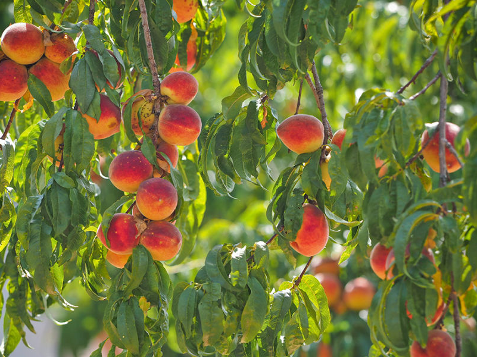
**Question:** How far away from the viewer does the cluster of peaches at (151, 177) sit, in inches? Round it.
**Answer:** About 47 inches

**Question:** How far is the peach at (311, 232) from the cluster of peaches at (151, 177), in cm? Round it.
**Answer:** About 22 centimeters

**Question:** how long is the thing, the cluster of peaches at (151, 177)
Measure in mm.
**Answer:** About 263 millimeters

